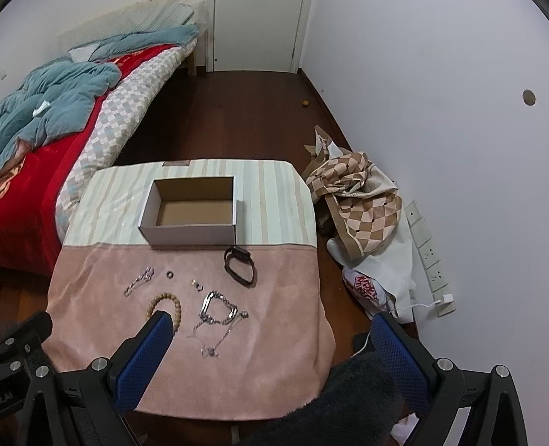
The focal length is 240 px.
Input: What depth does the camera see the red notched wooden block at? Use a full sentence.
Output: I don't see any red notched wooden block in this image.
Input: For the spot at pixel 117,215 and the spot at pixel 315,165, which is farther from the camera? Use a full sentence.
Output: In this photo, of the spot at pixel 117,215 and the spot at pixel 315,165, the more distant one is the spot at pixel 315,165.
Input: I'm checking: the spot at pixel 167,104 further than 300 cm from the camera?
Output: No.
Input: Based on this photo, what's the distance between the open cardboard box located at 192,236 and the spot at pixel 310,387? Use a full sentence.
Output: The 3D distance between the open cardboard box located at 192,236 and the spot at pixel 310,387 comes to 33.8 cm.
